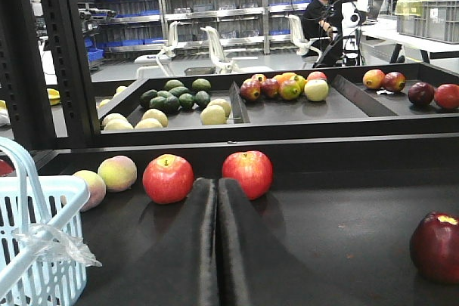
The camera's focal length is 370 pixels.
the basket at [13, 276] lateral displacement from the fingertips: Left 17.9 cm.
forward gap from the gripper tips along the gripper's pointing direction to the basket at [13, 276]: 16.4 cm.
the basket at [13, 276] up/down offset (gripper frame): Down 18.6 cm.
